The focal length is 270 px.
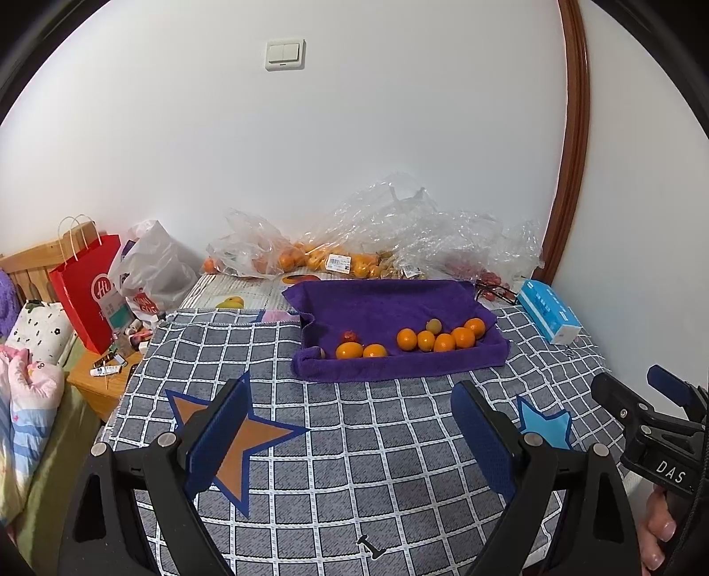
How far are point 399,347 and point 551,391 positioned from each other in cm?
26.8

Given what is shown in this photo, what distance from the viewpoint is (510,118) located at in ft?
1.60

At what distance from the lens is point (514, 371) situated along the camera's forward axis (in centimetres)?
39.0

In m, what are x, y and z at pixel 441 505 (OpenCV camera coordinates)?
(0.096, 0.209, 0.221)

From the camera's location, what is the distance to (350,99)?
478 millimetres

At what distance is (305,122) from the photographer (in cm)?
50.2

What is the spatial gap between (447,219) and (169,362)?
56.5 centimetres

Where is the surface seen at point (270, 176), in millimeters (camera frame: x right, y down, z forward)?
(-186, -309, 567)

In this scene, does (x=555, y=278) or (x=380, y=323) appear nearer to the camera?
(x=380, y=323)

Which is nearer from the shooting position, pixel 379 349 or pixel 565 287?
pixel 379 349

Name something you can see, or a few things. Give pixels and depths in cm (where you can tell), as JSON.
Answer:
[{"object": "blue tissue pack", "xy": [550, 317], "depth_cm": 44.5}, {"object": "small red fruit", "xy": [350, 336], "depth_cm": 41.0}, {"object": "red paper bag", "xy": [89, 288]}, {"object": "purple towel-lined tray", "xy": [390, 305], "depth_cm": 51.6}]

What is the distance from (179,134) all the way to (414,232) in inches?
24.79

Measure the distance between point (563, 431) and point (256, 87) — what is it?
2.883ft

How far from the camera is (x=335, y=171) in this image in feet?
1.88

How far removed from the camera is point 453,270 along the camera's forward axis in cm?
57.8

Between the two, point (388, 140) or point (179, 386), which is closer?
point (179, 386)

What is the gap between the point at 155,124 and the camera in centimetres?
43.7

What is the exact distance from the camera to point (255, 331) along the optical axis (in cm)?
42.9
